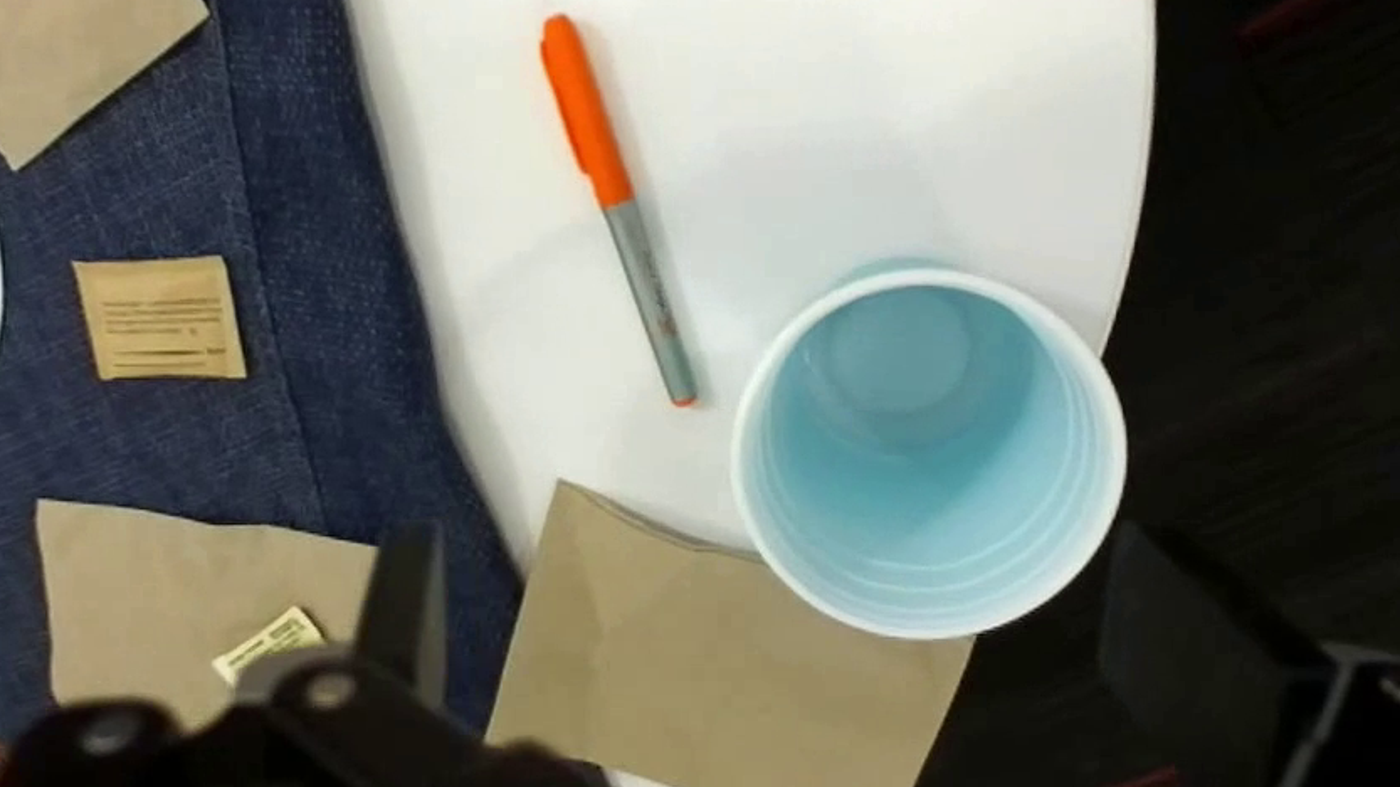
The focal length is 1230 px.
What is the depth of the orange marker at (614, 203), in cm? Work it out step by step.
True span ≈ 13.7 cm
Endpoints: (551, 19), (683, 405)
Span in pixels = √((683 − 551)² + (405 − 19)²) = 408 px
Distance from the camera = focal length × true span ÷ span in pixels = 1230 × 13.7 ÷ 408 = 41.3 cm
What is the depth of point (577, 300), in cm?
43.9
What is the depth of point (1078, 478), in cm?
32.7
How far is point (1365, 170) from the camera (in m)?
1.030
